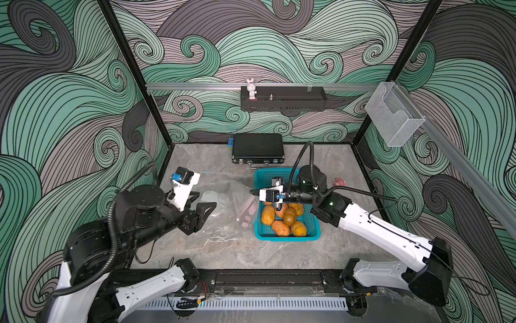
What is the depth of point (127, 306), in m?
0.473
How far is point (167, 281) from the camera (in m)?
0.584
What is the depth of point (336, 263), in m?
0.798
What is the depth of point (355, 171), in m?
1.100
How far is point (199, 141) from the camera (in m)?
1.263
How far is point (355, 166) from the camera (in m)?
1.129
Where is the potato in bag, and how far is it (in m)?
(289, 217), 0.836 m
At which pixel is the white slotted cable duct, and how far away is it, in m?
(204, 304), 0.708 m
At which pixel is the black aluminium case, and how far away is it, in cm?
(244, 144), 116.6 cm
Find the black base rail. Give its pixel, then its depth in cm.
(227, 281), 76.0 cm
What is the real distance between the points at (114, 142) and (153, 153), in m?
0.300
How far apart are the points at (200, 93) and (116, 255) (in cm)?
87.0
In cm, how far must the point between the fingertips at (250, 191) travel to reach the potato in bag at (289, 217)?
30.1
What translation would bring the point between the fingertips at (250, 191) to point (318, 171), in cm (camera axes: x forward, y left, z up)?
-10.7, -18.4, 6.9
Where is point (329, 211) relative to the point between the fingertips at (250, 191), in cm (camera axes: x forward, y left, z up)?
-12.1, -20.9, -3.2
